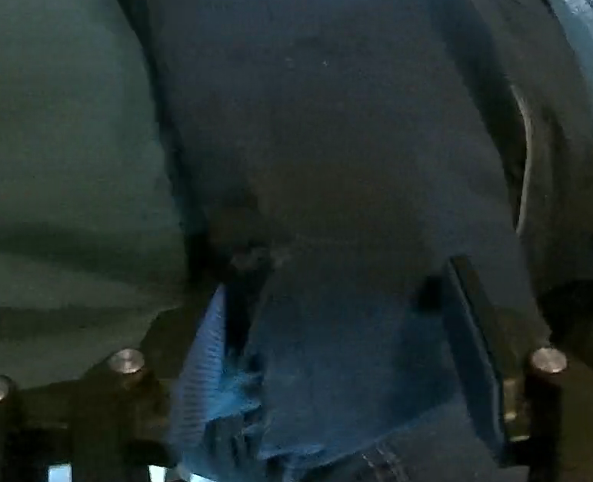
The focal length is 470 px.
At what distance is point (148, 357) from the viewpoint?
8.8cm

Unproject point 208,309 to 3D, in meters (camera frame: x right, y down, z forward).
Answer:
(-0.020, 0.016, 0.108)

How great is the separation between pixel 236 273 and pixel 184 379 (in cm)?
4.0

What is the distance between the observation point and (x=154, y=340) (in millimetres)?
93

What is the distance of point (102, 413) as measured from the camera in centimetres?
7.4

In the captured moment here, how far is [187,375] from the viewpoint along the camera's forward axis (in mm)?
88

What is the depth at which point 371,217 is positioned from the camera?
13.5 centimetres

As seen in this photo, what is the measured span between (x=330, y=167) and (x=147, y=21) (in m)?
0.067

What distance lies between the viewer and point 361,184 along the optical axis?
0.137 metres

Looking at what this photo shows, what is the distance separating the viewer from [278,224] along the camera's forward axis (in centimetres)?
12.0

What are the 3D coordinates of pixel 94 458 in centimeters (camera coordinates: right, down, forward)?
(-3.2, 3.6, 6.5)

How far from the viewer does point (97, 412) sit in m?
0.074

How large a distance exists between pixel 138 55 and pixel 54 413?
0.335ft

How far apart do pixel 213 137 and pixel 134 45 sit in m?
0.042

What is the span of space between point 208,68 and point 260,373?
0.275ft

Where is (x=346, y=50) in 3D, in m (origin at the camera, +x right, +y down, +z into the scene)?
(0.017, -0.065, 0.153)

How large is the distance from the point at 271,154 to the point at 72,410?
8.2cm

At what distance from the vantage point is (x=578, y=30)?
0.475 m
